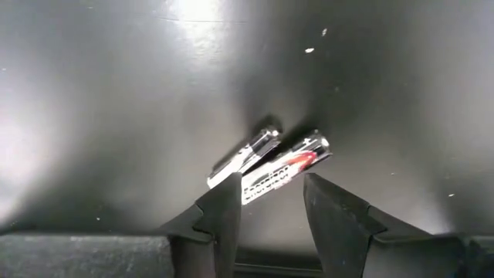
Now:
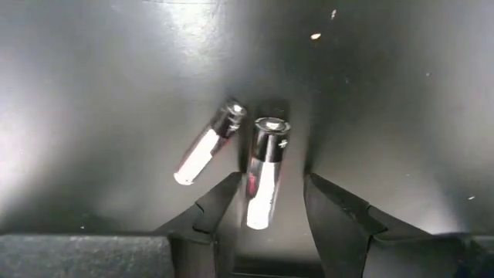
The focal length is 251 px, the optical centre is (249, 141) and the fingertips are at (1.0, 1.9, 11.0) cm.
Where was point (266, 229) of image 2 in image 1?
[267, 224]
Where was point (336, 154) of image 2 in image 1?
[331, 155]
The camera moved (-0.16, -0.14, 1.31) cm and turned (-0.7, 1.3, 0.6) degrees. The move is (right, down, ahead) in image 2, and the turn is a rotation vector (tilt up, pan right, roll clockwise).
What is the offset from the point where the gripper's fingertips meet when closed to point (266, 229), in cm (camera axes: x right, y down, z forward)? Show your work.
In image 1: (267, 224)
Lens distortion: small
Without the rotation = (267, 224) rotated by (0.7, -1.3, -0.6) degrees = (262, 220)
Disparity in y = 220 − 229 = -9 px, too small to triangulate
Estimated depth ≈ 14.2 cm
Right of the camera = (x − centre x) × depth / focal length = (266 − 249) × 14.2 / 251 = 1.0 cm
Down from the camera = (y − centre y) × depth / focal length = (229 − 141) × 14.2 / 251 = 5.0 cm
From the fingertips = (right, down, depth) − fingertips = (1.0, 5.0, 14.2) − (1.0, 1.9, 11.0) = (0.0, 3.1, 3.2) cm
Between the fingers? no
